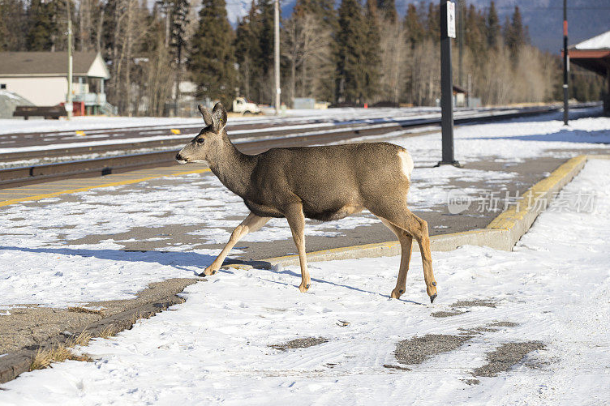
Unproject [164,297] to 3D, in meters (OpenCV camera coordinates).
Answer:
(-1.11, 0.75, 6.73)

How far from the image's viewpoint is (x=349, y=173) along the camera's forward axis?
703 centimetres

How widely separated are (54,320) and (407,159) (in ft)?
10.1

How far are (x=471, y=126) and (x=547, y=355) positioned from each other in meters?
35.1

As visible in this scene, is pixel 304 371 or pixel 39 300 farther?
pixel 39 300

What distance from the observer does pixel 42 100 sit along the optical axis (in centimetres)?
7654

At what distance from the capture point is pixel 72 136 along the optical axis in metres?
33.8

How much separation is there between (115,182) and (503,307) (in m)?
10.2

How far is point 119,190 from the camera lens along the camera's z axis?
14483 mm

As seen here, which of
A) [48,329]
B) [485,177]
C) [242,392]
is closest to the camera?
[242,392]

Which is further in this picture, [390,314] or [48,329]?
[390,314]

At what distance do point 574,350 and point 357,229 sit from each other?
470 centimetres

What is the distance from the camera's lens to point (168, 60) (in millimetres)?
78565

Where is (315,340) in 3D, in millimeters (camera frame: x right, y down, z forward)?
(75, 942, 5838)

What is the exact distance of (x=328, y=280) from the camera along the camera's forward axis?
766 centimetres

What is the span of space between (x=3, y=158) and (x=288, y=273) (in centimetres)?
1548

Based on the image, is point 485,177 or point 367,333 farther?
point 485,177

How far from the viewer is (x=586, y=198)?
45.0 ft

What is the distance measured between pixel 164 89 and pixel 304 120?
24451 mm

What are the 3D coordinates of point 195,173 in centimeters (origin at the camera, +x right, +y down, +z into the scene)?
(-225, -60, 1745)

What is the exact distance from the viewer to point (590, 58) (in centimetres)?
4437

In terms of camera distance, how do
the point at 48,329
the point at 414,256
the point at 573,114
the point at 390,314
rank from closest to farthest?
the point at 48,329 → the point at 390,314 → the point at 414,256 → the point at 573,114

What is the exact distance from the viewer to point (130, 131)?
3763 centimetres
